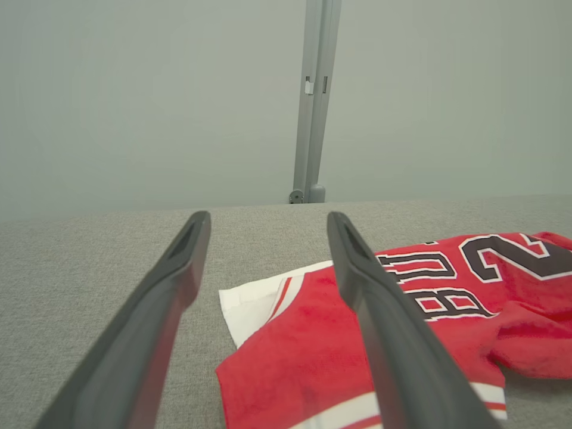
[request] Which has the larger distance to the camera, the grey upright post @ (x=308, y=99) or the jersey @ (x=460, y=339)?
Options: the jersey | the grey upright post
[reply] the grey upright post
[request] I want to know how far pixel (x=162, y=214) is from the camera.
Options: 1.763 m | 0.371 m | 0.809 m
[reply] 0.371 m
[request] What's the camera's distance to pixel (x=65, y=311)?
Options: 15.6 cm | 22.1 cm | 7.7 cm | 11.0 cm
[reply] 22.1 cm
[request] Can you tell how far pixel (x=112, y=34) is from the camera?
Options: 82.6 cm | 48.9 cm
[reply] 48.9 cm
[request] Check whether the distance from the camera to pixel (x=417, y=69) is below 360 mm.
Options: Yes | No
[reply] No
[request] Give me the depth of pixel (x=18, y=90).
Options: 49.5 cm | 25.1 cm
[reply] 49.5 cm
